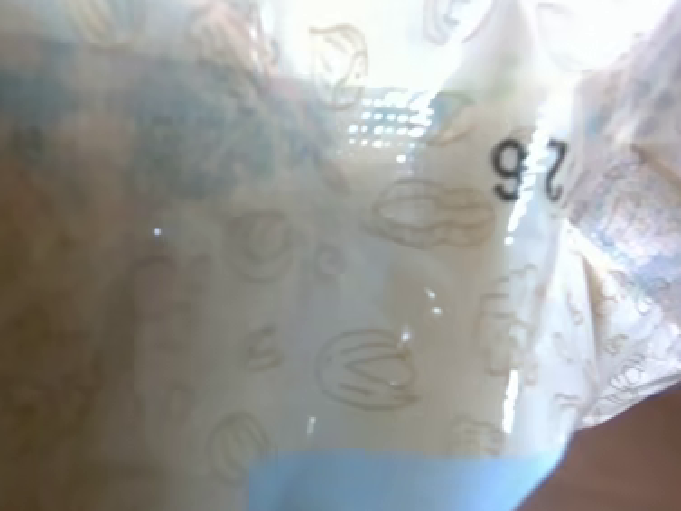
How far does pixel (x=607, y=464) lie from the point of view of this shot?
63.7 cm

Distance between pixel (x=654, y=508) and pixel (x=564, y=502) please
9.9 cm

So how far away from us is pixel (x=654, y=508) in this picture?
63.3 cm

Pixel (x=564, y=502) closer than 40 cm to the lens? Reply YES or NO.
NO

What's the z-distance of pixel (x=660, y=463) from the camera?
65.7 cm

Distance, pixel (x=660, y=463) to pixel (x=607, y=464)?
6.2 cm

